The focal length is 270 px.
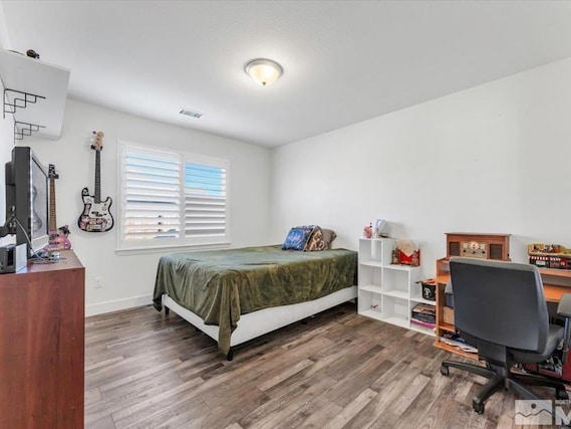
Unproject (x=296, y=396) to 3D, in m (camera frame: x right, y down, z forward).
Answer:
(0.08, 1.24, 1.85)

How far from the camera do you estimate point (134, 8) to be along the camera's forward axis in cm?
183

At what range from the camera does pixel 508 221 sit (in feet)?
8.16

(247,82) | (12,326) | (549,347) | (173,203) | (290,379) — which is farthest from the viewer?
(173,203)

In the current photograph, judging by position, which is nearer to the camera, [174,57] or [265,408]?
[265,408]

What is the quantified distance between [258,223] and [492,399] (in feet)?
13.1

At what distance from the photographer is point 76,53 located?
7.62ft

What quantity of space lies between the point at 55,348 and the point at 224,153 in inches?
147

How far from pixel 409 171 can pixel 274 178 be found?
104 inches

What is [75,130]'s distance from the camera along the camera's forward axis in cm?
332

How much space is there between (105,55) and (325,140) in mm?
2890

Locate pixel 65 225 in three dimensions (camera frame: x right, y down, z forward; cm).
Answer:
(-253, 13, 325)

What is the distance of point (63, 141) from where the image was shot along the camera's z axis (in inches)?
128

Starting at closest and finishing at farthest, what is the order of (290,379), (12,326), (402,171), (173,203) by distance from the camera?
(12,326), (290,379), (402,171), (173,203)

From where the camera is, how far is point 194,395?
6.19 ft

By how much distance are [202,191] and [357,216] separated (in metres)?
2.42

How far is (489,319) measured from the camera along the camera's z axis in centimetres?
164

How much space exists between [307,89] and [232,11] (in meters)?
1.21

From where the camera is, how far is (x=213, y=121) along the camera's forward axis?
3835mm

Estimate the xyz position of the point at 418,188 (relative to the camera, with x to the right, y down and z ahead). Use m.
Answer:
(1.60, -0.31, 3.14)

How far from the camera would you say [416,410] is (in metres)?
1.68

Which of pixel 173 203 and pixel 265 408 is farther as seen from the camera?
pixel 173 203

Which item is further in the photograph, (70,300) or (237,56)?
(237,56)
